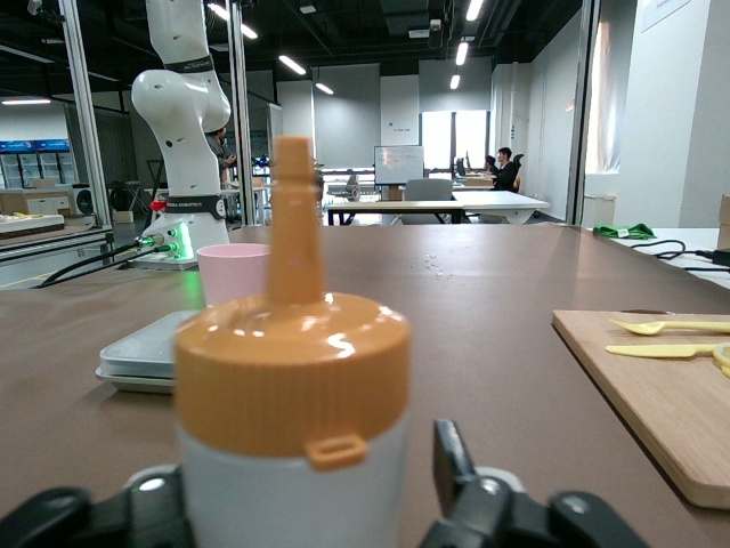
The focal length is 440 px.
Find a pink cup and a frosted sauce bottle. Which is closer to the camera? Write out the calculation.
Pink cup: pixel (232, 267), depth ≈ 39.9 cm
Frosted sauce bottle: pixel (292, 373), depth ≈ 7.2 cm
Depths: 7.2 < 39.9
Closer to the camera: frosted sauce bottle
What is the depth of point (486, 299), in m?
0.68
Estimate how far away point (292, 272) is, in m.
0.08
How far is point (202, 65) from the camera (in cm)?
93.1
